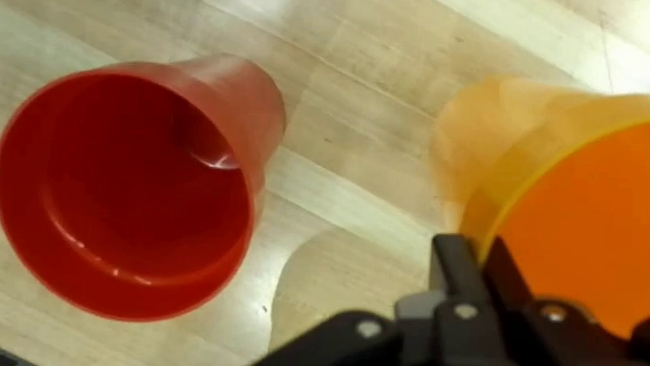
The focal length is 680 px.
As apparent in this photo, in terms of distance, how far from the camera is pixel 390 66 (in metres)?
0.356

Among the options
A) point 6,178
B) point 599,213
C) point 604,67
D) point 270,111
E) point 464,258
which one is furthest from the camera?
point 604,67

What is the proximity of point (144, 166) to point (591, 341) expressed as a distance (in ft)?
0.841

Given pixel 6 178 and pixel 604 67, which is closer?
pixel 6 178

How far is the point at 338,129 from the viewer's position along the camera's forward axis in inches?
14.51

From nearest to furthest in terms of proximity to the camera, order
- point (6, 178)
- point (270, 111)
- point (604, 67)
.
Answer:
point (6, 178)
point (270, 111)
point (604, 67)

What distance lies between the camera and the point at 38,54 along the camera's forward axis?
1.230 ft

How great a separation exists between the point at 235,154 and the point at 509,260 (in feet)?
0.341

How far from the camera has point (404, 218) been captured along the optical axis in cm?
37.9

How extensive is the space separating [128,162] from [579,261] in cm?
20.4

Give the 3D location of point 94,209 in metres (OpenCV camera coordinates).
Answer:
(-0.094, 0.011, 0.281)

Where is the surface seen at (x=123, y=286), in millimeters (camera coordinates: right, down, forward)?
(-76, 39, 257)

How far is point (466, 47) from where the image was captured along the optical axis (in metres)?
0.349

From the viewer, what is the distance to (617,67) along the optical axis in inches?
13.57

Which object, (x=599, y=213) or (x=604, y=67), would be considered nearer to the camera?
(x=599, y=213)

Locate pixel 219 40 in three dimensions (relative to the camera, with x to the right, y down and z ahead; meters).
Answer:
(-0.055, -0.075, 0.362)

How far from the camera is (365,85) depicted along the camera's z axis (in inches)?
14.18

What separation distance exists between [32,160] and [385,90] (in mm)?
181

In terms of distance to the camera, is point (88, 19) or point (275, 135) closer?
point (275, 135)

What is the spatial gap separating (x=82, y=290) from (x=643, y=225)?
0.193 meters

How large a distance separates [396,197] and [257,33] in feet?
0.377

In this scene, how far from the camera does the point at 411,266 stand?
387mm

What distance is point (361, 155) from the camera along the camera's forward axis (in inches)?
14.62
